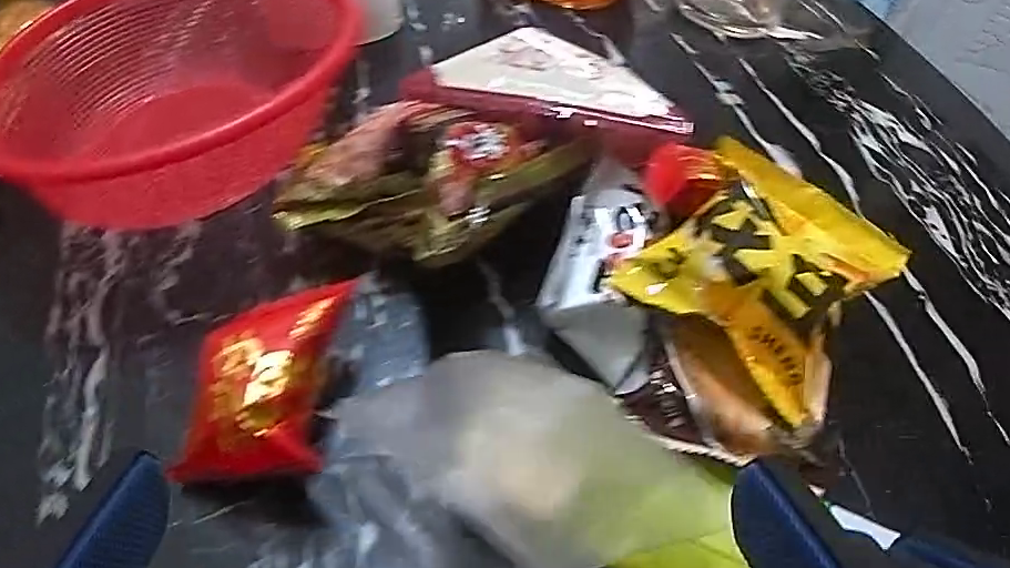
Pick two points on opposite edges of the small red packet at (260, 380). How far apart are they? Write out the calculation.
Real size ≈ 3.5 cm
Endpoints: (200, 369), (319, 392)
Size in pixels = sqrt((319 - 200)^2 + (392 - 369)^2) = 121 px
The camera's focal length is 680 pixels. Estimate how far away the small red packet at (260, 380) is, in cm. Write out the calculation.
Depth = focal length * real size / size in pixels = 680 * 3.5 / 121 = 19.7 cm
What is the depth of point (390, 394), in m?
0.214
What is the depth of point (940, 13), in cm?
52.9
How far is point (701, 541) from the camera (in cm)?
16.8
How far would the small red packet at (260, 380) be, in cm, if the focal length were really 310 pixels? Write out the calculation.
Depth = focal length * real size / size in pixels = 310 * 3.5 / 121 = 9.0 cm
